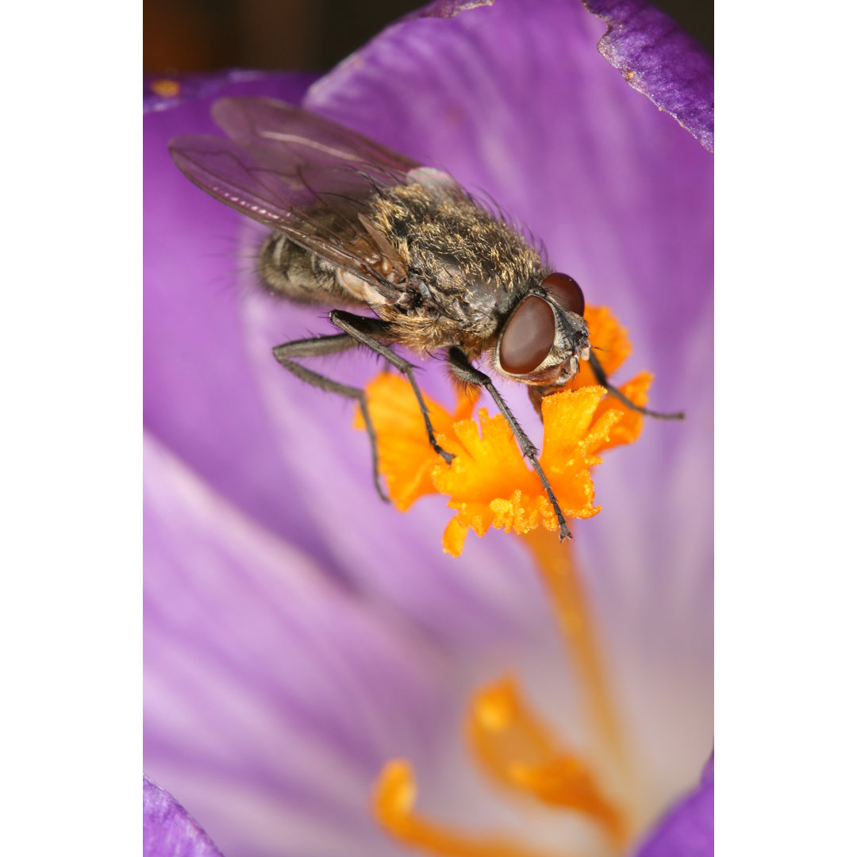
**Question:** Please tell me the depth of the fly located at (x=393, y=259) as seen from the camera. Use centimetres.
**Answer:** 4.3

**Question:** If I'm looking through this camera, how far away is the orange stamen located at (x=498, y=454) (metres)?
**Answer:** 0.042

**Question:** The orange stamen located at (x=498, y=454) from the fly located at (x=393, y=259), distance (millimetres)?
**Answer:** 4

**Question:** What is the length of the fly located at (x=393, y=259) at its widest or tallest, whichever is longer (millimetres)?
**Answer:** 12

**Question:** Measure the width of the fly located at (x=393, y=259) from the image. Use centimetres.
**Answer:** 0.5

